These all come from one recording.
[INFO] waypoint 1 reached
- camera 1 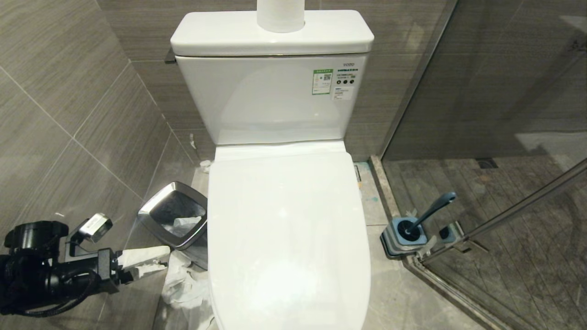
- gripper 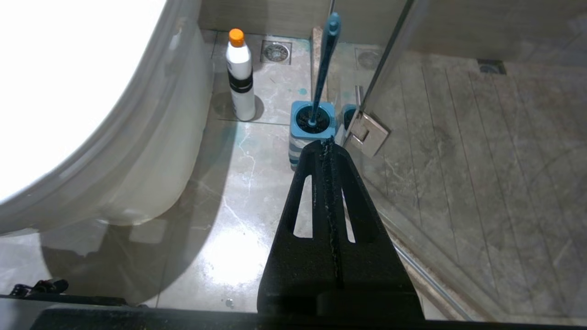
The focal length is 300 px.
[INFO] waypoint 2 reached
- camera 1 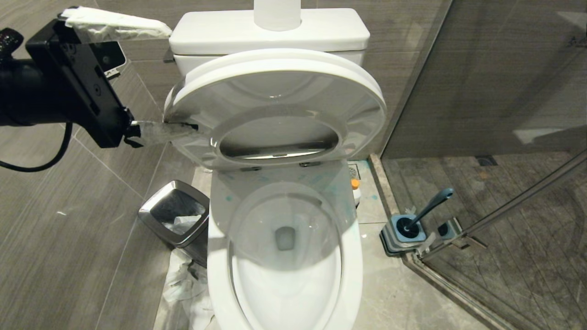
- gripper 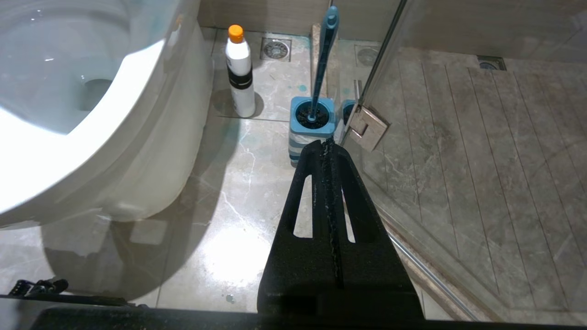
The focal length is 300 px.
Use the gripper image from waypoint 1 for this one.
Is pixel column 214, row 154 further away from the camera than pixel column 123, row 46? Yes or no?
yes
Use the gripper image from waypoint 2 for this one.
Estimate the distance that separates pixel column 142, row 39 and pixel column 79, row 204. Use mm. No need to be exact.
roughly 224 mm
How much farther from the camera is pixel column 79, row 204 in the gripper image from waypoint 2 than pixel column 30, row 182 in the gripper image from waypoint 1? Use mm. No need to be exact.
92 mm
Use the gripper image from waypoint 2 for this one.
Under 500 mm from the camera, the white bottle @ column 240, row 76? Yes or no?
no
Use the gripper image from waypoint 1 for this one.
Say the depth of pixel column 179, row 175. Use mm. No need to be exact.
roughly 684 mm
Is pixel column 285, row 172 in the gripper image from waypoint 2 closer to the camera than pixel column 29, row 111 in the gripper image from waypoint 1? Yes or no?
no
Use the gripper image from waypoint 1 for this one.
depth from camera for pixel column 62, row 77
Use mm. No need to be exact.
roughly 327 mm
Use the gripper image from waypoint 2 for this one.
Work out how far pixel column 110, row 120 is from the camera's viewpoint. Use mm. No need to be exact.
roughly 336 mm
